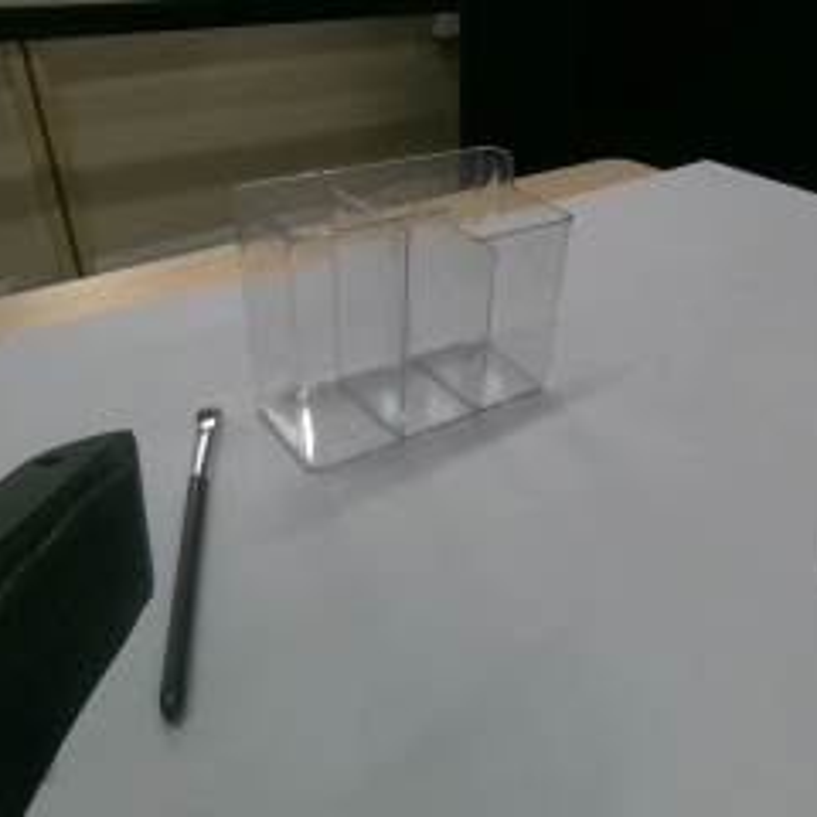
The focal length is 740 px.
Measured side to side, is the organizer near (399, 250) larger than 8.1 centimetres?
yes

